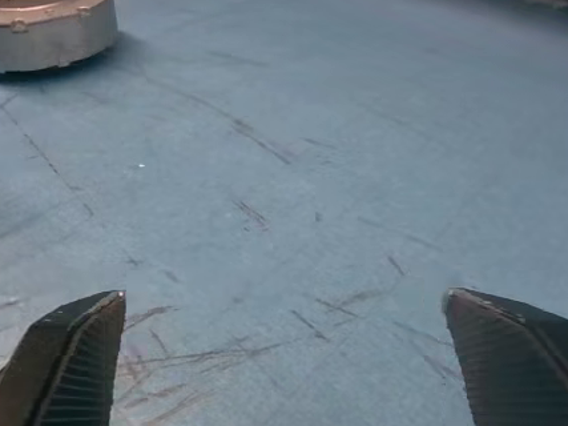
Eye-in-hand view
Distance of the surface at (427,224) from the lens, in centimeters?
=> 22.4
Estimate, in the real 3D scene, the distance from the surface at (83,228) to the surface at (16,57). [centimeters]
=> 14.7
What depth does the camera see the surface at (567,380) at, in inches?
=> 2.8
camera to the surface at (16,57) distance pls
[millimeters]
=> 290
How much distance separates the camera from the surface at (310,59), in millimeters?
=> 343
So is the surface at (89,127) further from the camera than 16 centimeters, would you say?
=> yes
